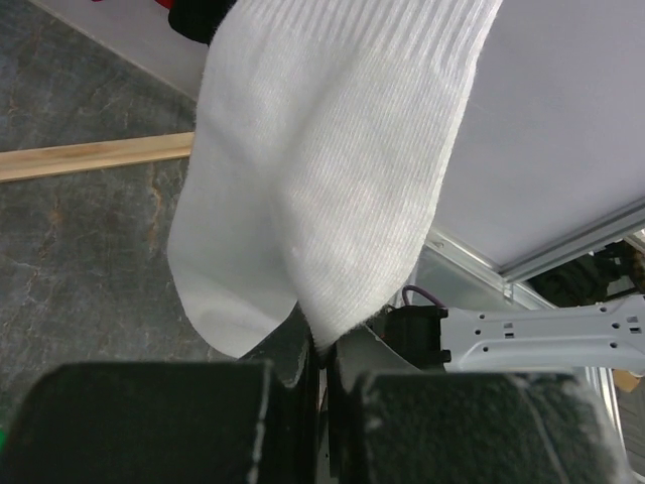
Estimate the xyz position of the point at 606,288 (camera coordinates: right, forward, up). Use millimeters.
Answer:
(551, 774, -90)

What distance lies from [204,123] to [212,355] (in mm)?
382

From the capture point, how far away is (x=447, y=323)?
0.418 metres

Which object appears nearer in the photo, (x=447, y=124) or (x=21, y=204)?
(x=447, y=124)

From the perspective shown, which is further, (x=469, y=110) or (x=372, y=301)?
(x=469, y=110)

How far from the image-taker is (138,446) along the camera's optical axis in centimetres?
3.0

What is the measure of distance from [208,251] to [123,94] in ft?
1.743

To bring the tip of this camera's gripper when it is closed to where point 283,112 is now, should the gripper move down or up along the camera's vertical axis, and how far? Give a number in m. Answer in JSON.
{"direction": "up", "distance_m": 0.051}

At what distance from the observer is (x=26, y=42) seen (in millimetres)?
510

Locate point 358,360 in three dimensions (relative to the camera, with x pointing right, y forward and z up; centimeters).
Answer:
(0.6, 7.8, -2.3)

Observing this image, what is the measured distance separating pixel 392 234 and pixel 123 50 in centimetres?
64.7

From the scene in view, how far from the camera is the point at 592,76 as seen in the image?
1.539 ft

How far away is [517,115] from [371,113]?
0.532 m

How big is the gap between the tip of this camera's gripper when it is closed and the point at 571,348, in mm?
322

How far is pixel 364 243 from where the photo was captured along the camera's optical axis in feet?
0.281

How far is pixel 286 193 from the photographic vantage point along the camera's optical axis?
0.092 metres

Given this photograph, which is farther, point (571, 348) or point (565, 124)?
point (565, 124)

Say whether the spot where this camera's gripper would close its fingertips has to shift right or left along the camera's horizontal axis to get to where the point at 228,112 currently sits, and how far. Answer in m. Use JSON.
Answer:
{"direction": "left", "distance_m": 0.026}

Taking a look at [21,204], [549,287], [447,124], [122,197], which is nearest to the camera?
[447,124]

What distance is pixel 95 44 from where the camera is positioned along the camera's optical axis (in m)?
0.559

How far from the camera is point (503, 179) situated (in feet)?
2.029

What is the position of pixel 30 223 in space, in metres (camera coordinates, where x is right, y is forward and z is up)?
(-0.318, 0.418, 0.022)

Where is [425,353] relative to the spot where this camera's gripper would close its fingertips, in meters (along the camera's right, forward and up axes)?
(0.103, 0.259, -0.095)

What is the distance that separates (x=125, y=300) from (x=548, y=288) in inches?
30.54

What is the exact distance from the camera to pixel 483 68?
1.631 ft

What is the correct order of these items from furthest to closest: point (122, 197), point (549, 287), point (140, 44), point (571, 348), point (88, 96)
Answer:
point (549, 287), point (140, 44), point (88, 96), point (122, 197), point (571, 348)
